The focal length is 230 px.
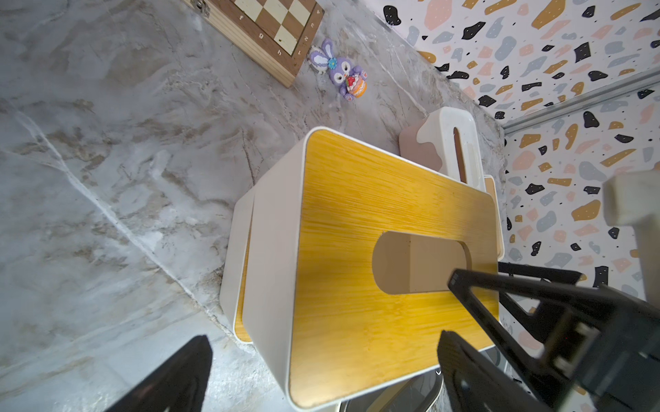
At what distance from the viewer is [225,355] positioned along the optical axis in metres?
0.254

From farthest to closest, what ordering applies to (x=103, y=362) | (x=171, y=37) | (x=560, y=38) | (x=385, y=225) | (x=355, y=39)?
(x=560, y=38)
(x=355, y=39)
(x=171, y=37)
(x=103, y=362)
(x=385, y=225)

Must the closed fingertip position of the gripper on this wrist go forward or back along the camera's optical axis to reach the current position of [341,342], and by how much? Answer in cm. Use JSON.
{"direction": "forward", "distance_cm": 2.1}

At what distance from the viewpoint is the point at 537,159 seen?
0.717 metres

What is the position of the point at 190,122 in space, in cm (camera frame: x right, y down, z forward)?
(-14.9, -9.5, 25.4)

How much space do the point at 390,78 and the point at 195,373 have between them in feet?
1.661

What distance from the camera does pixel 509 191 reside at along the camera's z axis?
767mm

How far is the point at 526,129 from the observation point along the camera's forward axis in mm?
750

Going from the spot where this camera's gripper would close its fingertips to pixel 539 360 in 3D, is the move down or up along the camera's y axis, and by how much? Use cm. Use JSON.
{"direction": "down", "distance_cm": 2.6}

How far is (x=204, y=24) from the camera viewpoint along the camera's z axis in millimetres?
270

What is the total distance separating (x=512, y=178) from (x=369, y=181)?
0.875 metres

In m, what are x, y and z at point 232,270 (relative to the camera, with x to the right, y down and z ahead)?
(-0.089, 0.050, 0.220)

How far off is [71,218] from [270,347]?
214 mm

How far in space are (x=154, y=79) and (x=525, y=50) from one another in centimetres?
71.2

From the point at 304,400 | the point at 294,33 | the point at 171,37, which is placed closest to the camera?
the point at 304,400

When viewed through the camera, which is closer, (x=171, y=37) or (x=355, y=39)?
(x=171, y=37)

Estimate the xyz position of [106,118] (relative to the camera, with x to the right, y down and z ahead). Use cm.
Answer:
(-20.5, -8.4, 21.6)

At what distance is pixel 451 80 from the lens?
0.616m

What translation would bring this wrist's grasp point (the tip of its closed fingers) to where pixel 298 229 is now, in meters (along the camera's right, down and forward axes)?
(-0.013, -0.044, 0.013)

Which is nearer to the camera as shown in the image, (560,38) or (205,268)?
(205,268)

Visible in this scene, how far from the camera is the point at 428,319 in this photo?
0.153 metres

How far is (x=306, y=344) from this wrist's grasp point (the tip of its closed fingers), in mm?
16

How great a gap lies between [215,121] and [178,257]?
0.148 metres

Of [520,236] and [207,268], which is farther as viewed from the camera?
[520,236]

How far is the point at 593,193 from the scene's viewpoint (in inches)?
23.97

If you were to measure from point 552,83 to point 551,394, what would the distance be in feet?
2.544

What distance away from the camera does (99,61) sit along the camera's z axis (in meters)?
0.217
